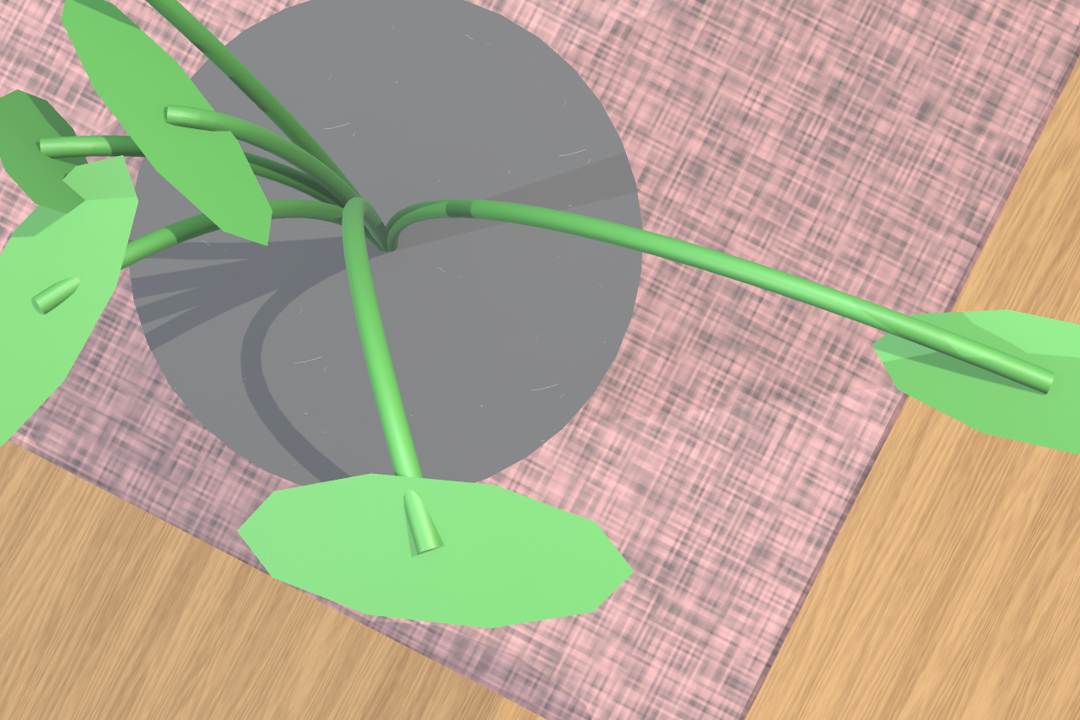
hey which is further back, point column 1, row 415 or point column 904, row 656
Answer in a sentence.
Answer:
It would be point column 904, row 656.
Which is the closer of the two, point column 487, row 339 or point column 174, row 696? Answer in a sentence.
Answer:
Point column 487, row 339 is closer to the camera.
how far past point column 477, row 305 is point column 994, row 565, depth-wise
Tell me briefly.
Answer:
72.0 cm behind.
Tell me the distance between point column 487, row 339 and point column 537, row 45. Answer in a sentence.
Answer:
The distance is about 7.7 cm.
